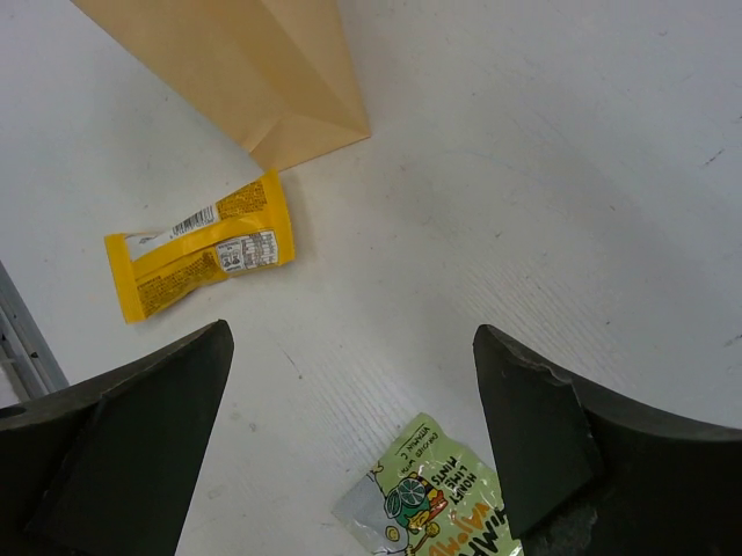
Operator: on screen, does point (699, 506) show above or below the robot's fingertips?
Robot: Below.
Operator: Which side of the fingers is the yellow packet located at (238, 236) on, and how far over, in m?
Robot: 0.08 m to the left.
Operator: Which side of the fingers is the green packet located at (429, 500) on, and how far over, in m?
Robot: 0.04 m to the right.
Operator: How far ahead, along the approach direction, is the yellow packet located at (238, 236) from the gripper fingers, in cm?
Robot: ~13 cm.
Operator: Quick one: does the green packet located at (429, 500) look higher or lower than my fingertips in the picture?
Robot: Lower.
